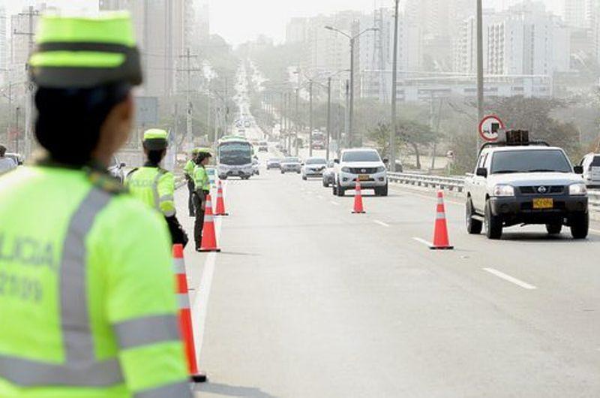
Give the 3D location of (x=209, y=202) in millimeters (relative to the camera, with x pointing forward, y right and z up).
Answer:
(21578, -1422, -53)

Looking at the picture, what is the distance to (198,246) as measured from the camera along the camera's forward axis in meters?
22.5

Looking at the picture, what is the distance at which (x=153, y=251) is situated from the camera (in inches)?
115

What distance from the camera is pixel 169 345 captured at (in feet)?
9.64

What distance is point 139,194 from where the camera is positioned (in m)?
12.7

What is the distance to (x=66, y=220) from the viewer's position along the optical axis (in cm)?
294

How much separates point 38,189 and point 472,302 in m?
11.8

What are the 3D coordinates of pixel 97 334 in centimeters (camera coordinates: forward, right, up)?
(295, -44, -29)

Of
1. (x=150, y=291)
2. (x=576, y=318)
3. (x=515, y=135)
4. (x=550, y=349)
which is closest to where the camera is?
(x=150, y=291)

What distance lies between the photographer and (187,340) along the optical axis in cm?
961

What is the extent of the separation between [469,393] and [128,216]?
21.5ft

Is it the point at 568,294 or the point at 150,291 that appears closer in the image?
the point at 150,291

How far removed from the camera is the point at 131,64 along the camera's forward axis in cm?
307

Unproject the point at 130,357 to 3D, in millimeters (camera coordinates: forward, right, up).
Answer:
(2883, -356, -334)

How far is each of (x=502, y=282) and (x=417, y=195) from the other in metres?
33.5

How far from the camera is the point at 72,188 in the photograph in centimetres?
301

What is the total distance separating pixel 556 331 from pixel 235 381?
372 cm

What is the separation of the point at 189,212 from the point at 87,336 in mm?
31805

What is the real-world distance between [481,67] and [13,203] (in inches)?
1659

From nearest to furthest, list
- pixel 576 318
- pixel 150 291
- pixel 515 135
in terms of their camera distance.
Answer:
1. pixel 150 291
2. pixel 576 318
3. pixel 515 135

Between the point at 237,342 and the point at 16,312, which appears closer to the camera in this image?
the point at 16,312

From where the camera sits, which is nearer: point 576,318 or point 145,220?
point 145,220

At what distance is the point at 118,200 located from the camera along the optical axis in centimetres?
296
